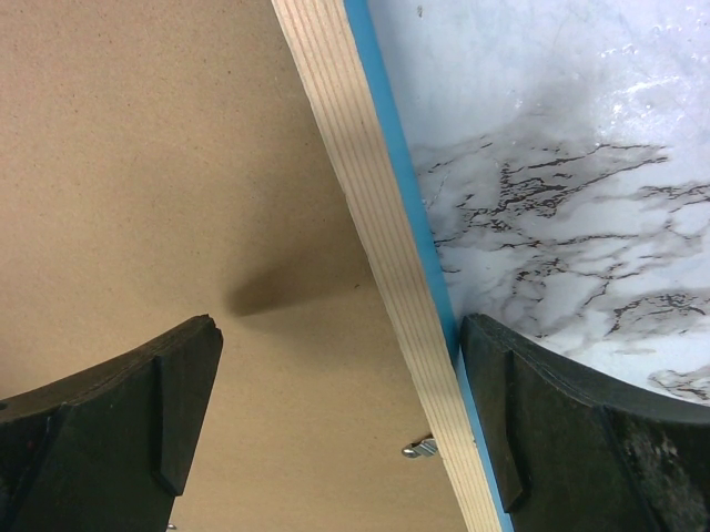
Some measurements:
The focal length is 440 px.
Find the depth of the surface at x=158, y=350. Roughly is fine. 0.11 m.
please estimate depth for the surface at x=681, y=186
Roughly is fine. 0.11 m.
From the camera, how far is the surface at x=483, y=365? Roughly is fine. 0.13 m.
How far from the camera would you say the surface at x=48, y=442 is? Roughly is fine. 0.07 m.
What is the distance between the camera and the surface at x=658, y=239? Roughly is fine. 0.12 m.
What distance is the surface at x=330, y=306 from the camera at? Roughly is fine. 0.16 m.
Depth estimate for the surface at x=374, y=381, please. Roughly is fine. 0.17 m.
